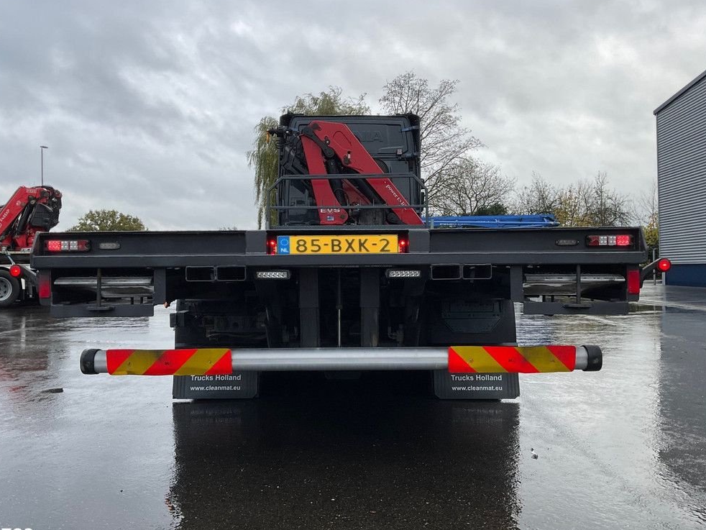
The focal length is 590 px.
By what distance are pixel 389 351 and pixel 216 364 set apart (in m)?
1.15

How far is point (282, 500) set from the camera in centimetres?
356

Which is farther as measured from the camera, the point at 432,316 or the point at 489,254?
the point at 432,316

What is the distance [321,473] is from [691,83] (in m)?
27.9

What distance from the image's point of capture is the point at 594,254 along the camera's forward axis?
3872 millimetres

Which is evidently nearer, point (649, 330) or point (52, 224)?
point (649, 330)

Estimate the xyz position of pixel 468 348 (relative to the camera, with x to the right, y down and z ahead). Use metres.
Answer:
(0.77, 0.55, 3.92)

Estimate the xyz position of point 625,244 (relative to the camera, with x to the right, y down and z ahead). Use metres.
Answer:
(1.80, -0.14, 3.91)

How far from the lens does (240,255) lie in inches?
150

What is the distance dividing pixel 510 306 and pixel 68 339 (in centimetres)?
866

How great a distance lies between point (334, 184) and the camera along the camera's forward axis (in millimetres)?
6602

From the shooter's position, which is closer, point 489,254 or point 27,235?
point 489,254

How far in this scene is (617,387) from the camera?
6563mm

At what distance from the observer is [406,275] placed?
386 cm

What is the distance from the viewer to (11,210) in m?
18.4

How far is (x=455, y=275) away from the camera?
12.8 feet

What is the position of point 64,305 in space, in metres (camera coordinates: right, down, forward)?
(-1.97, 0.27, 4.00)

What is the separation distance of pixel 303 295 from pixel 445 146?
25447 mm

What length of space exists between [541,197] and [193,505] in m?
42.6

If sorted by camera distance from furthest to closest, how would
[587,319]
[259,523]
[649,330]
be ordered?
[587,319] → [649,330] → [259,523]

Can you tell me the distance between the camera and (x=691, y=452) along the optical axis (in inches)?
175

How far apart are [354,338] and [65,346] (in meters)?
6.80

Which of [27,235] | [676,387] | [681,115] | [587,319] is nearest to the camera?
[676,387]
